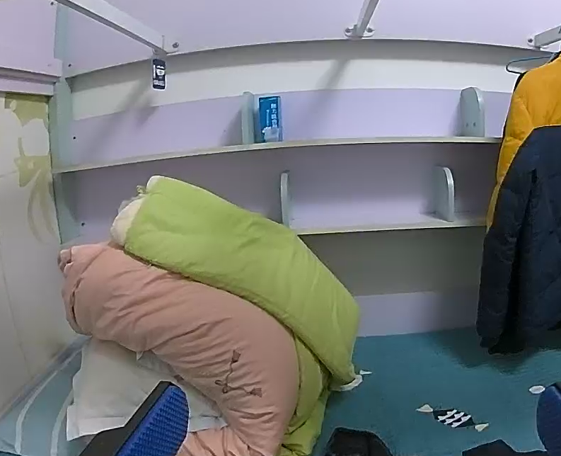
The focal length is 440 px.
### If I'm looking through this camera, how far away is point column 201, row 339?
Around 774 mm.

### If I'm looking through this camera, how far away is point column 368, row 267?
Around 1305 mm.

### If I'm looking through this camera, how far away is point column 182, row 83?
Around 1245 mm.

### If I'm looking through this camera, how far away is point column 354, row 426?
Around 898 mm.

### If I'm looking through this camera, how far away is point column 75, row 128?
Around 1303 mm.

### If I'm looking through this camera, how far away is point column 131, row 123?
Around 1277 mm.

